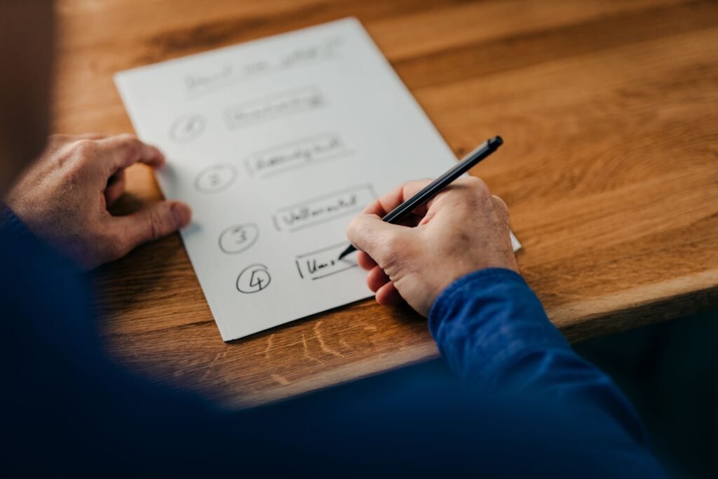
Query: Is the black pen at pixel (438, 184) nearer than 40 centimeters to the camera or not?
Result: No.
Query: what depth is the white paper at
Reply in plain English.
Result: Somewhere near 74.3 centimeters.
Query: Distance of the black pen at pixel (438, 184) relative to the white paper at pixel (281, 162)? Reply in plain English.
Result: That's roughly 15.5 centimeters.
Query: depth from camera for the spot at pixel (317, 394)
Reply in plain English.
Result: Estimated at 62.4 centimeters.
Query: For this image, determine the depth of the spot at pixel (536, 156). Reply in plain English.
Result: Around 73.7 centimeters.
